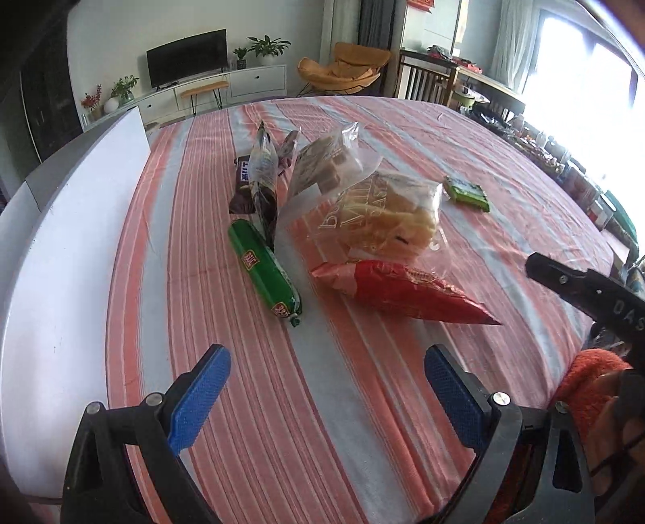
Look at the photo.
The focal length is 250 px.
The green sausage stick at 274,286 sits 15.4 cm from the camera.
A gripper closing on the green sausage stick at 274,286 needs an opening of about 2.1 cm.
